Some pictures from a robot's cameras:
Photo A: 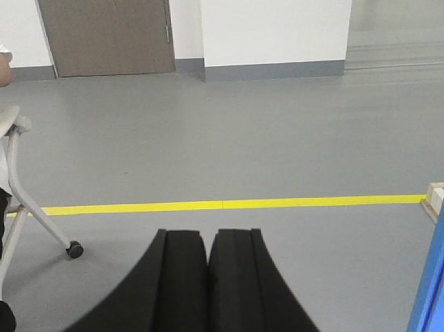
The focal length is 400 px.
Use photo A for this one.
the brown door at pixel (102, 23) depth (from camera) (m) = 2.91
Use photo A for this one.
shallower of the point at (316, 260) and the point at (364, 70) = point at (316, 260)
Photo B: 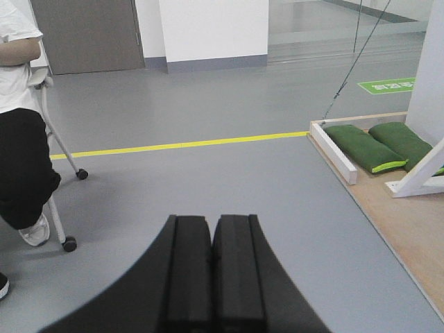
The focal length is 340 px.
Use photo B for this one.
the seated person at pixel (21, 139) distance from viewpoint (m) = 1.09
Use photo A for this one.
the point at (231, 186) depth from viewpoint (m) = 1.73
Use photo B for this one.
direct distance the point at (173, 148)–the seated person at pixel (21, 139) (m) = 1.02
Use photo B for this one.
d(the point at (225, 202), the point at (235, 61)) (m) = 2.07
